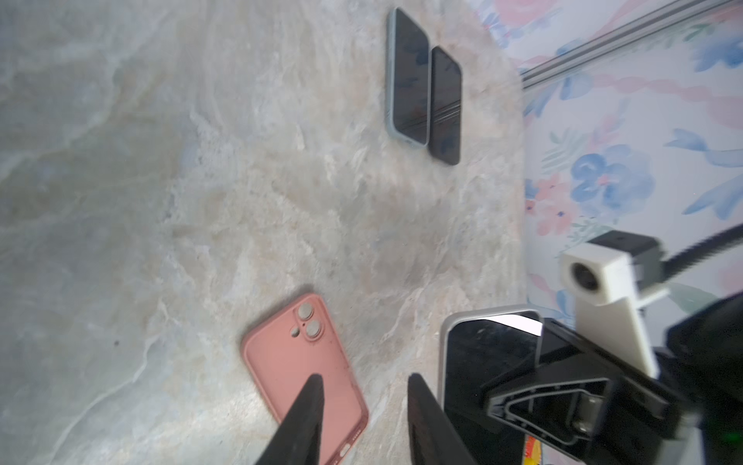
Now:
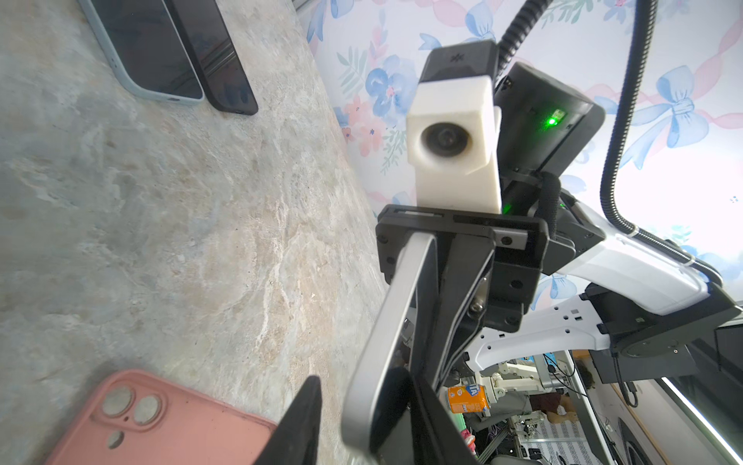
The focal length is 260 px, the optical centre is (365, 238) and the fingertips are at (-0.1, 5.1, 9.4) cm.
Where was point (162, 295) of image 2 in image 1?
[349, 263]
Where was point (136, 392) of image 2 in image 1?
[313, 312]
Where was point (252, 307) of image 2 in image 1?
[391, 308]
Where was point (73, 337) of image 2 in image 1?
[306, 259]
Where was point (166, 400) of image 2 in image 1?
[323, 330]
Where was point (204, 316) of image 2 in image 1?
[362, 293]
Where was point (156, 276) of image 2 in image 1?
[351, 249]
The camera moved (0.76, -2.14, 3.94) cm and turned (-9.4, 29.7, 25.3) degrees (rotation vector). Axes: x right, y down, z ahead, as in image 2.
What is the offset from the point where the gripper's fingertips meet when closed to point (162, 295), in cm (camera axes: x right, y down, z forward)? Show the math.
Match in image 1: (349, 263)
Lens distortion: small
With the camera's turn undone = (349, 263) rotated by (9.4, -29.7, -25.3) degrees = (206, 260)
Shift in x = 206 - 162 = 44 px
Pixels from centre = 206 - 365 = -159 px
Depth = (focal length * move right - pixels from centre * move ahead) / shift = (260 * 0.76 - (-159) * 3.94) / 44 = (197.6 - (-626.46)) / 44 = 824.06 / 44 = 18.7 cm
Right of the camera ~ -14.6 cm
Down from the camera ~ 3.8 cm
From the fingertips = (right, down, depth) - fingertips = (-14.6, 3.8, 18.7) - (-0.1, 5.1, 9.4) = (-14.5, -1.3, 9.3) cm
Is that point where the fingertips would close? no
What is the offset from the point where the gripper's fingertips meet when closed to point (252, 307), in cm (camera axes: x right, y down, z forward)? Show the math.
Match in image 1: (391, 308)
Lens distortion: small
With the camera's turn undone = (391, 308) rotated by (9.4, -29.7, -25.3) degrees = (275, 279)
Shift in y = 279 - 307 = -28 px
Pixels from centre = 279 - 238 = 41 px
Depth = (focal length * move down - pixels from centre * move ahead) / shift = (260 * (-2.14) - 41 * 3.94) / (-28) = (-556.4 - 161.54) / (-28) = -717.94 / (-28) = 25.6 cm
Right of the camera ~ -11.1 cm
Down from the camera ~ 6.3 cm
From the fingertips = (right, down, depth) - fingertips = (-11.1, 6.3, 25.6) - (-0.1, 5.1, 9.4) = (-11.0, 1.2, 16.2) cm
Is that point where the fingertips would close? no
